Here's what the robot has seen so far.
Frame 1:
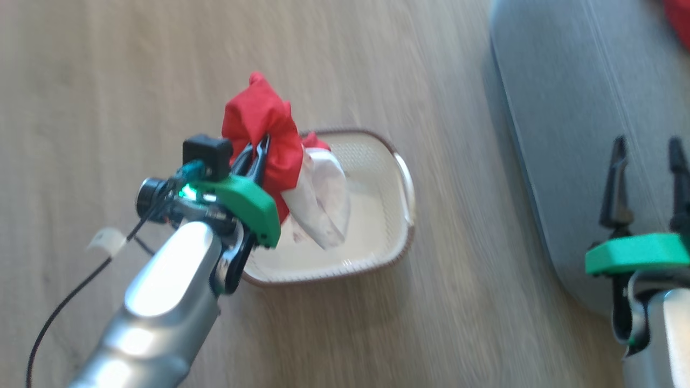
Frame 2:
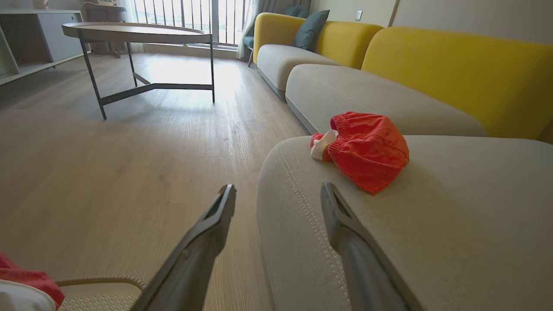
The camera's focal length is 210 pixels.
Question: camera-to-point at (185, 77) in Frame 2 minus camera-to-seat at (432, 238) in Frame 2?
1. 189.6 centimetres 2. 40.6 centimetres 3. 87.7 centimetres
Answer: 1.

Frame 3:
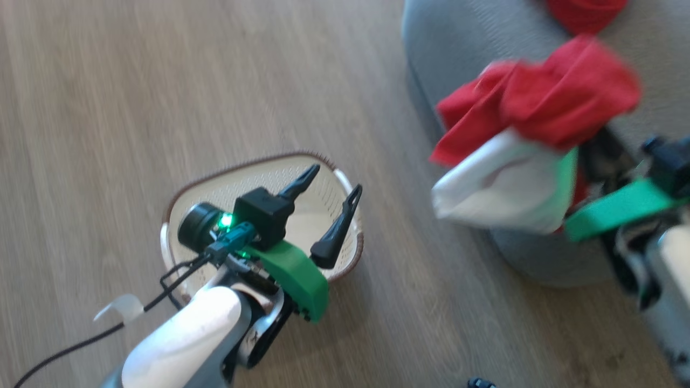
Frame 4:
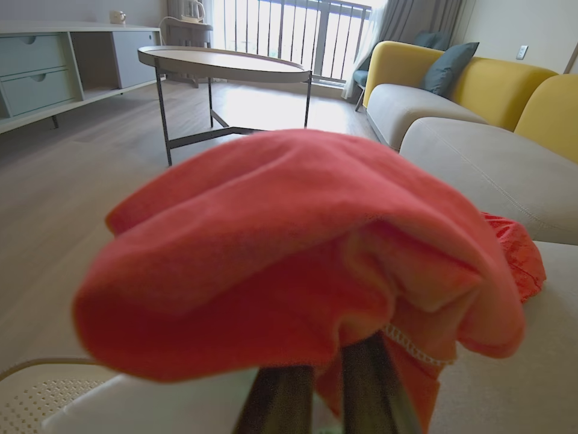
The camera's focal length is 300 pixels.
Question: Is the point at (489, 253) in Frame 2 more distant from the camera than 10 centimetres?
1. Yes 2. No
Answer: 1.

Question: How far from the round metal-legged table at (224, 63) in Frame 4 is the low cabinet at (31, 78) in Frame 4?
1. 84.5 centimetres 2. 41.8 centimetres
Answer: 1.

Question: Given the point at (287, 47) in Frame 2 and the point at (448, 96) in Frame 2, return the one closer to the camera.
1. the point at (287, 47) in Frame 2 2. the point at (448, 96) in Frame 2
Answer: 2.

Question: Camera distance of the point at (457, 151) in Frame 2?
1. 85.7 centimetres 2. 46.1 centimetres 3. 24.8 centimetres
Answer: 2.

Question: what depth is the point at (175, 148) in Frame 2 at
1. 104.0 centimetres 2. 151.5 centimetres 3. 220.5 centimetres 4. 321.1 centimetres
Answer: 1.

